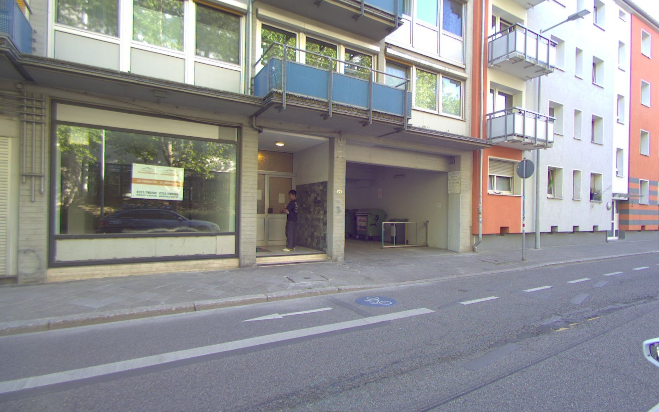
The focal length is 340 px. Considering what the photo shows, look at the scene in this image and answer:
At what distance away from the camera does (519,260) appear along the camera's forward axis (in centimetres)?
1051

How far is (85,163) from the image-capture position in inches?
505

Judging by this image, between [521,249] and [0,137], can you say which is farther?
[521,249]

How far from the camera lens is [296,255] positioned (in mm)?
9219

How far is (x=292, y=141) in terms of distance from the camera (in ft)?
33.3

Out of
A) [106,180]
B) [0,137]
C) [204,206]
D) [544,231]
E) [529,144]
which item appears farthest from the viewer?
[106,180]

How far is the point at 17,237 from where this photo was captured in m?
6.12

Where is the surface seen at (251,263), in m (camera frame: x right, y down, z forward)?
(-1.97, 1.31, 8.30)

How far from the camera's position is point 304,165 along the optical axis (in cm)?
1089

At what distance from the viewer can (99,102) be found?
679 cm

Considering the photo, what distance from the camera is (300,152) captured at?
1121cm

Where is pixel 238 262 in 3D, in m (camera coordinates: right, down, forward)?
(-2.25, 1.26, 8.14)

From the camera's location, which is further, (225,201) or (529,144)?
(529,144)

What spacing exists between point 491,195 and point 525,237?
303 cm

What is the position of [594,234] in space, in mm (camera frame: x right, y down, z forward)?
(13542, 1302, 17414)

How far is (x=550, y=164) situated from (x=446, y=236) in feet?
21.4

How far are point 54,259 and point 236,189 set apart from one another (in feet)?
12.2

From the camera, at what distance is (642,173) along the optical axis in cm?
1987

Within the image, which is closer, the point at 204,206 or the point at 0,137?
the point at 0,137

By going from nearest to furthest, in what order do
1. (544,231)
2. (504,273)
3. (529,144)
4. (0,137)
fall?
(0,137) < (504,273) < (529,144) < (544,231)

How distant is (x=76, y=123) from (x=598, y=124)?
2146 centimetres

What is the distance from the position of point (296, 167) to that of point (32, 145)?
6.74 metres

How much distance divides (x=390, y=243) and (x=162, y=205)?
14.1 m
